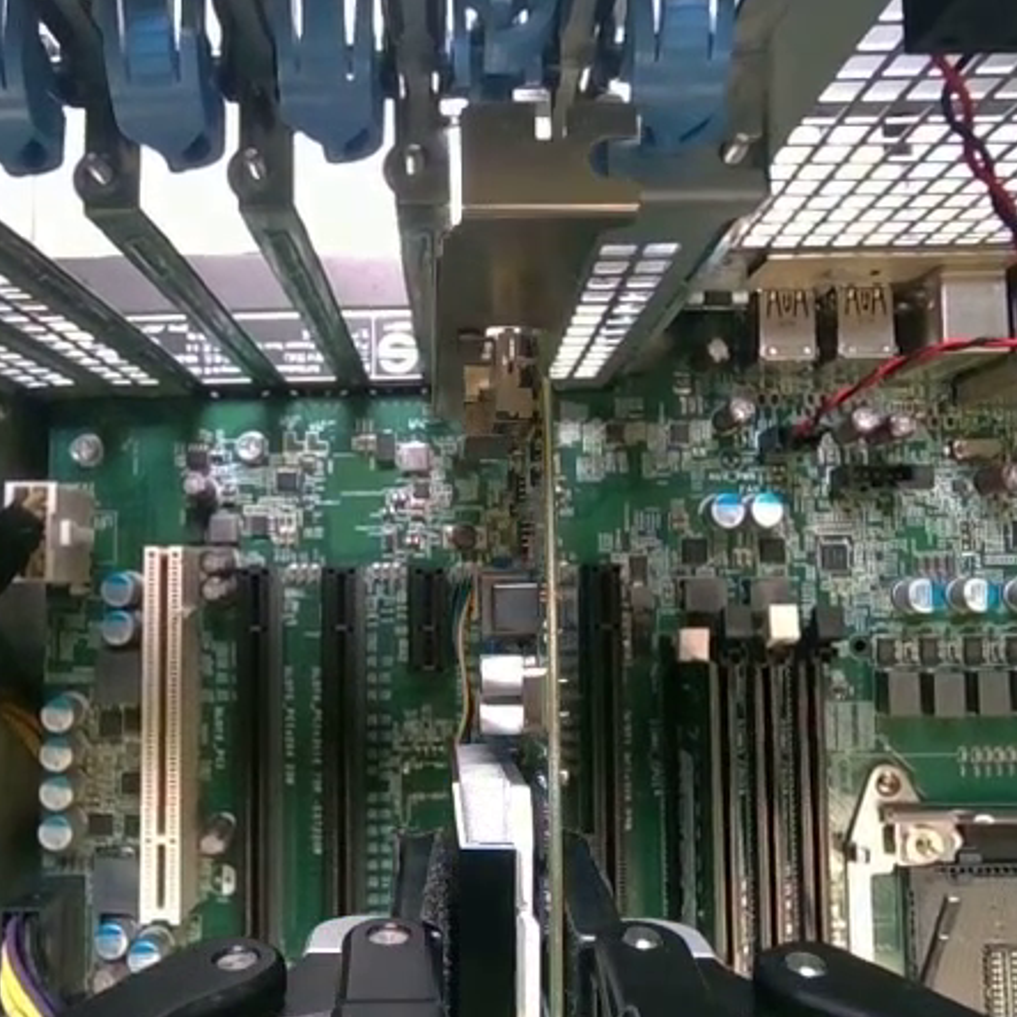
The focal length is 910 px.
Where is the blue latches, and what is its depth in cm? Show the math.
Position in the image: (148, 53)
Edge pixels: (109, 79), (211, 60)
Apparent size = sqrt((211 - 109)^2 + (79 - 60)^2) = 104 px
Real size ≈ 1.2 cm
Depth = focal length * real size / apparent size = 910 * 1.2 / 104 = 10.5 cm
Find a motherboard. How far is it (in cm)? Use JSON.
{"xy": [790, 490], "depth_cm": 22.0}
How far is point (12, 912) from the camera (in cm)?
19.5
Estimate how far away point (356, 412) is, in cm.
22.5
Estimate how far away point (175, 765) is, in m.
0.208
